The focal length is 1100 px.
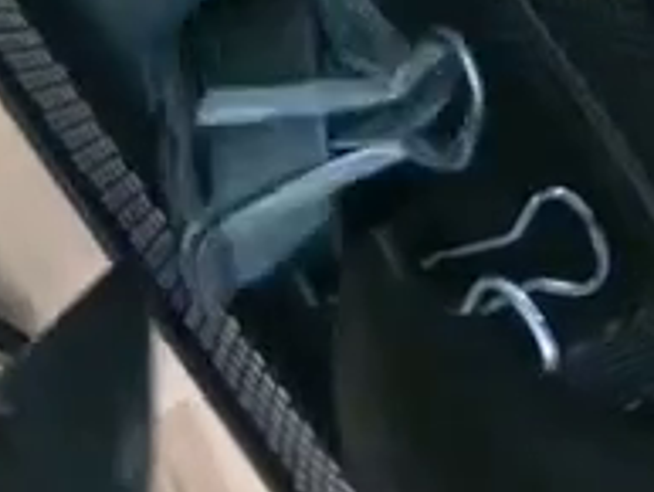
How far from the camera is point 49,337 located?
0.281 feet

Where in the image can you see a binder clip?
[296, 110]

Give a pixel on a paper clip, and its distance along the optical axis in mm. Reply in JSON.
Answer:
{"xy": [523, 262], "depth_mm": 168}

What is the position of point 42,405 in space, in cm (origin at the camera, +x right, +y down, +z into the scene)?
(-1.9, 1.1, 7.3)

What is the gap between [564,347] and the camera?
17.1 centimetres

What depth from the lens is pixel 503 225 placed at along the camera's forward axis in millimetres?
167

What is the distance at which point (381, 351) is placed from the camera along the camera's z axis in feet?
0.298

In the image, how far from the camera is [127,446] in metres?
0.078

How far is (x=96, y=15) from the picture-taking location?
162mm

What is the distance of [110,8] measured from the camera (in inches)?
6.35

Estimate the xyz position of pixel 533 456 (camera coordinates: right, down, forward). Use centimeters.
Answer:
(1.2, 1.3, 7.1)

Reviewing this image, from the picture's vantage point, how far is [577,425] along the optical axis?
0.076 metres
